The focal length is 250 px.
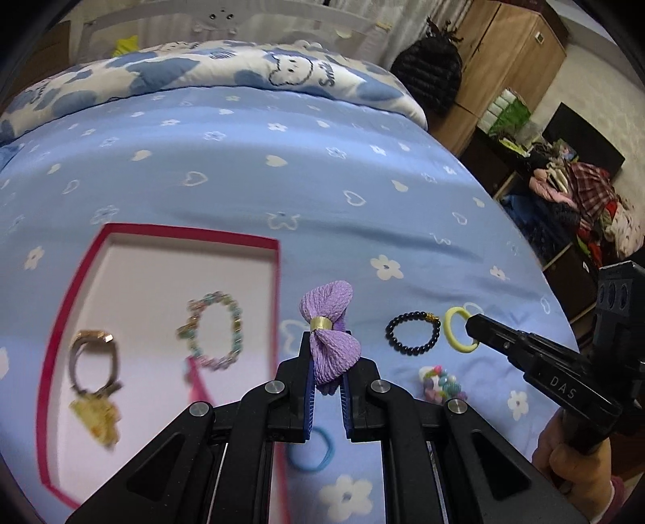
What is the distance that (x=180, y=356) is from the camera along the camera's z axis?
6.86 inches

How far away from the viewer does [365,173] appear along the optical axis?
17.67 inches

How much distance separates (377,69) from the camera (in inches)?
36.76

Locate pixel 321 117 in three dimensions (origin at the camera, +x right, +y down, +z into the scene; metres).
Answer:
(-0.013, -0.442, 0.589)

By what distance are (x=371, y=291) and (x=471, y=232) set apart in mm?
305

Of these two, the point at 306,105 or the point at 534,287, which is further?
the point at 306,105

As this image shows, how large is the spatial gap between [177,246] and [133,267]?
56 millimetres

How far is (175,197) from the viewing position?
27.4cm

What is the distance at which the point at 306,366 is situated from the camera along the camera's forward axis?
92 mm

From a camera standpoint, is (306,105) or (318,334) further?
(306,105)

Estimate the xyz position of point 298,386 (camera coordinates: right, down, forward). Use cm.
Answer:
(-1.0, 3.9, 8.2)

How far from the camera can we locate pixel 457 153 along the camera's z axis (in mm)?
1631

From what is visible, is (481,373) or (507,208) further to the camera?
(507,208)

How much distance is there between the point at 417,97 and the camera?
155.1 cm

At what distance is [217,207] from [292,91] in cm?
70.8

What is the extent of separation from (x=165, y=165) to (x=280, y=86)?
24.29 inches

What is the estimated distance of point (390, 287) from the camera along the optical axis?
11.44 inches

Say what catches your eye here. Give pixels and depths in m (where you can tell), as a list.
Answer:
- pastel bracelet (216, 335)
- black bead bracelet (411, 335)
- red tray (273, 282): 0.244 m
- purple bow hair tie (329, 343)
